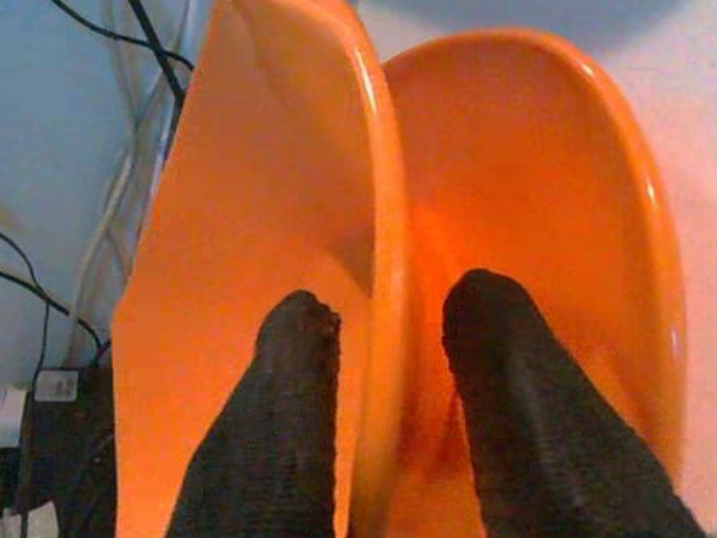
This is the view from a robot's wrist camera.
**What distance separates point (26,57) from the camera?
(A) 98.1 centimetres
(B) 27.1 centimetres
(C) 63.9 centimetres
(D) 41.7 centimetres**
(D)

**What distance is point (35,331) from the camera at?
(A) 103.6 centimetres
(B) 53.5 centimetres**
(B)

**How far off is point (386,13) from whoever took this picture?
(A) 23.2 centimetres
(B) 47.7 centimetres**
(A)

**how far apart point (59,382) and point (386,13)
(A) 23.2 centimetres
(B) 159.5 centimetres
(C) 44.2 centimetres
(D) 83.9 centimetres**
(C)

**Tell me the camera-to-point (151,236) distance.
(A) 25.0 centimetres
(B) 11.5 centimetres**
(A)

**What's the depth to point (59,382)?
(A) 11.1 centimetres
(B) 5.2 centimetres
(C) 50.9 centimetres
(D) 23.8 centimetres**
(C)

